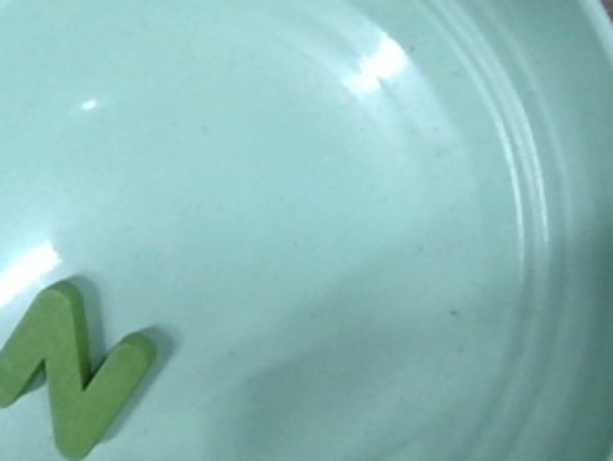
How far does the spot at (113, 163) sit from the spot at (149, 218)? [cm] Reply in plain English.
Roughly 1.5 centimetres in a straight line.
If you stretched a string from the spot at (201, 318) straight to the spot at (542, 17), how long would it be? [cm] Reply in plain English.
Around 9.5 centimetres.
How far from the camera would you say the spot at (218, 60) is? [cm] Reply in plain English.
Roughly 17.7 centimetres from the viewpoint.
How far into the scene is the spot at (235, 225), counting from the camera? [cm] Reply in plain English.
The depth is 18.0 centimetres.
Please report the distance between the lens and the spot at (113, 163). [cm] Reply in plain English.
It's 18.0 centimetres away.
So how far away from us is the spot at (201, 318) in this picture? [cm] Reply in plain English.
I'd estimate 18.3 centimetres.
